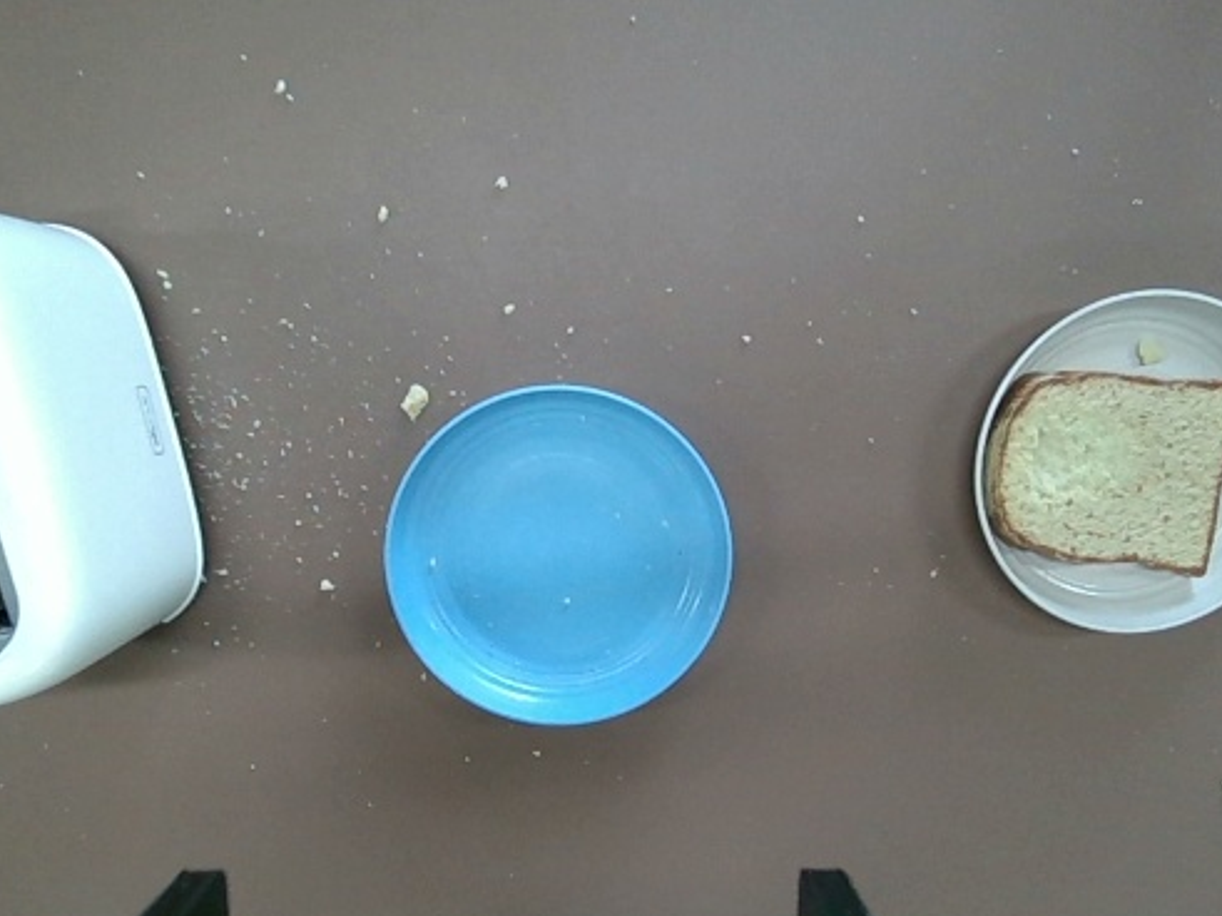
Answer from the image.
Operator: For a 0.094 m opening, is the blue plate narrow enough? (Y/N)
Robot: N
